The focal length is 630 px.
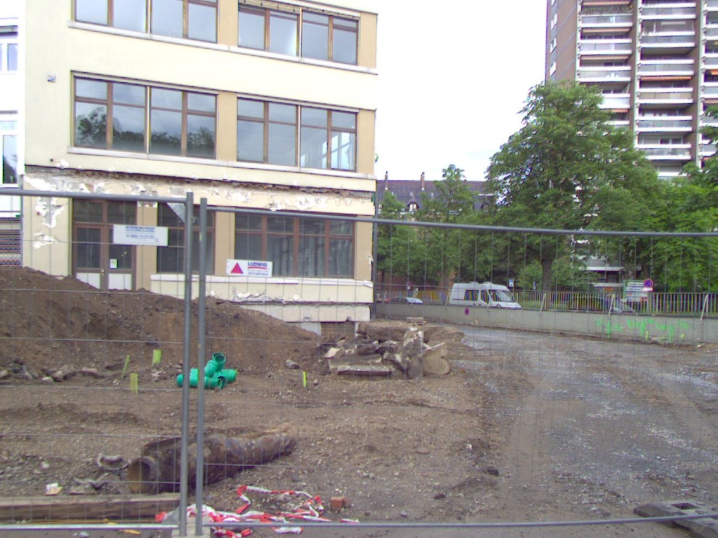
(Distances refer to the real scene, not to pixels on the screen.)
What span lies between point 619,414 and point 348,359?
463cm

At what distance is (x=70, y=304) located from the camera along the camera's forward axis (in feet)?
39.1

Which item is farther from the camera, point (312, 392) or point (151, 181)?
point (151, 181)

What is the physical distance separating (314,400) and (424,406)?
60.3 inches

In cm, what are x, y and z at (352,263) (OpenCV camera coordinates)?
(-32, -20, 2600)

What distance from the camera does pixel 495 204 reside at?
3902 centimetres

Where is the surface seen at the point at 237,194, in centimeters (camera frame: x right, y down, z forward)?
(-466, -273, 2382)

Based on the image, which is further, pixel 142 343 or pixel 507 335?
pixel 507 335

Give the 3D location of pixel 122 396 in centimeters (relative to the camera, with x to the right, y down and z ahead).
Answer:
(-322, 167, 827)

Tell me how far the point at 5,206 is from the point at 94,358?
1873cm

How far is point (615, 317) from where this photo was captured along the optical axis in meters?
26.1

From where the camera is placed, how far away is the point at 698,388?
11.7m

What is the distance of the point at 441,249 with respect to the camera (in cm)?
4342

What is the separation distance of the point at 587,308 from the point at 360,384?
19520 millimetres

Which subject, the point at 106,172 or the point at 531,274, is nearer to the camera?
the point at 106,172

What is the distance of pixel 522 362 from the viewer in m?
15.3

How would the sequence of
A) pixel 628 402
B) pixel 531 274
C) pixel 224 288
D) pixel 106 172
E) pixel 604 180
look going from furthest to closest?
pixel 531 274, pixel 604 180, pixel 224 288, pixel 106 172, pixel 628 402

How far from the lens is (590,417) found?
8810mm

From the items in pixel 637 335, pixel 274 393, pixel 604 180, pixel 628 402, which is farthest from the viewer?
pixel 604 180

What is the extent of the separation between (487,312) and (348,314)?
10.7 metres

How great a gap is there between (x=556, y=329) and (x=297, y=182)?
13.4 meters

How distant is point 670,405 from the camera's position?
9903 millimetres

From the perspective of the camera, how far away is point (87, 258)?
21798 mm
